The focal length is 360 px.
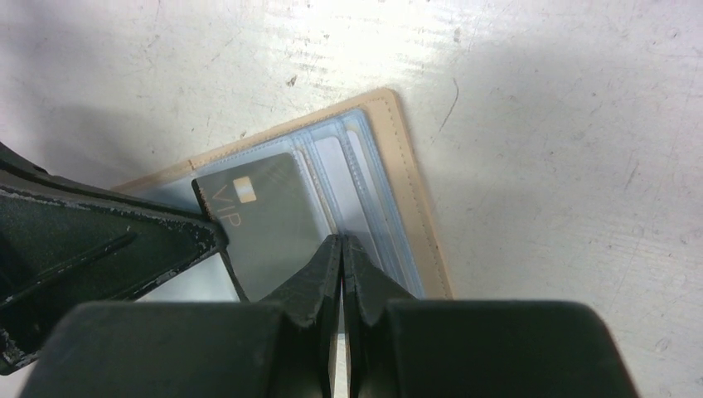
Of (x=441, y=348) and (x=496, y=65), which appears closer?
(x=441, y=348)

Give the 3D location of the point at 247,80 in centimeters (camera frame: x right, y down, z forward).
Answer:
(-4.4, -5.1, 15.4)

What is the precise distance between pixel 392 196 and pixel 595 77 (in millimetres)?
83

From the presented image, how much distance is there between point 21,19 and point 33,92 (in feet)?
0.11

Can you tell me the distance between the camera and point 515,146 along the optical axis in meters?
0.14

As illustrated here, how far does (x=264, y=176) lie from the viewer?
0.16m

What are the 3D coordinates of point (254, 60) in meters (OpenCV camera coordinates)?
(-0.040, -0.058, 0.151)

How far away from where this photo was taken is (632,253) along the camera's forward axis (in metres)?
0.14

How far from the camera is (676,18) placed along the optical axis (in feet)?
0.37

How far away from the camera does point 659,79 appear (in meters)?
0.12

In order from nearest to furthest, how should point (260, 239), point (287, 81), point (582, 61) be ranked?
point (582, 61)
point (287, 81)
point (260, 239)

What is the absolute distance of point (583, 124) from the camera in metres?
0.13

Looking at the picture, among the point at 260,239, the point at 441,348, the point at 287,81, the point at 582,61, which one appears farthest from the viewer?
the point at 260,239

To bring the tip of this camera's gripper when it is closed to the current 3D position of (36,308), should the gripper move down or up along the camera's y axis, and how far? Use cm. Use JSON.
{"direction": "down", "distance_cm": 2.3}

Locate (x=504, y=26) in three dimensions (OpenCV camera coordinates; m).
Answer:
(0.054, -0.060, 0.124)

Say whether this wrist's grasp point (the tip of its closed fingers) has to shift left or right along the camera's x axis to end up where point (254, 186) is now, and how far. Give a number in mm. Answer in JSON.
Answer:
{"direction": "left", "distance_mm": 40}

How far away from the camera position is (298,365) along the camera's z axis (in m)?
0.05

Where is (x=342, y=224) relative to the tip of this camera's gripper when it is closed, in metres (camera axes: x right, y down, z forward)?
(0.000, -0.007, 0.009)

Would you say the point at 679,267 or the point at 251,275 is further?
the point at 251,275

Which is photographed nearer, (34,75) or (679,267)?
(679,267)

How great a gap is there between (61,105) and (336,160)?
0.15 m

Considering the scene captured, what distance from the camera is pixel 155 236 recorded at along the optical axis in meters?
0.15

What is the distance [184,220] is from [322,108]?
7.7cm

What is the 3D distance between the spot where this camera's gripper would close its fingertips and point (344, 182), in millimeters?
25

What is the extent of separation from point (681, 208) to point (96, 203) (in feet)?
0.71

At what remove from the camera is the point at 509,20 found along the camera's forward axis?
0.404 feet

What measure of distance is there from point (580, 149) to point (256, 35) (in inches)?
5.23
